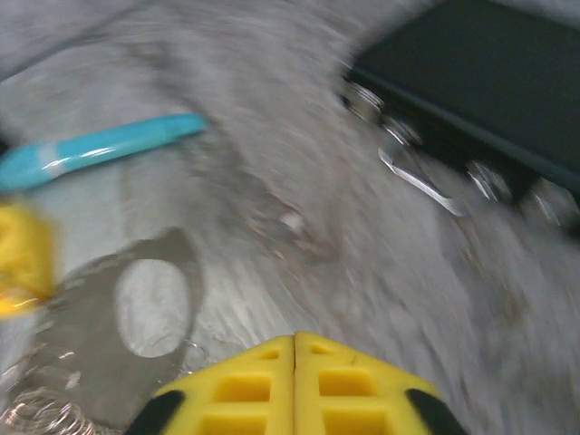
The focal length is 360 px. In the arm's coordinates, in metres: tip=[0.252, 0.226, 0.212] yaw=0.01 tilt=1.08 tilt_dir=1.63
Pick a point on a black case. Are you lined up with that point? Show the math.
Black case: pixel (480, 72)
Going straight down, the gripper lands at: (321, 428)
Error right in the image ≈ 0.173 m
Error up in the image ≈ 0.279 m
Image right, in the arm's axes = (cos(yaw), sin(yaw)) = (cos(0.01), sin(0.01)) = (1.000, 0.010)
Image up, in the arm's axes = (-sin(yaw), cos(yaw)) = (-0.010, 1.000)
Move = error right · image right + error up · image up = 0.173 · (1.000, 0.010) + 0.279 · (-0.010, 1.000) = (0.170, 0.281) m
New position = tip + move = (0.252, 0.226) + (0.170, 0.281) = (0.422, 0.507) m
Length of the move = √(0.170² + 0.281²) = 0.328 m
Lined up (within 0.02 m)? 0.328 ≥ 0.02, so no
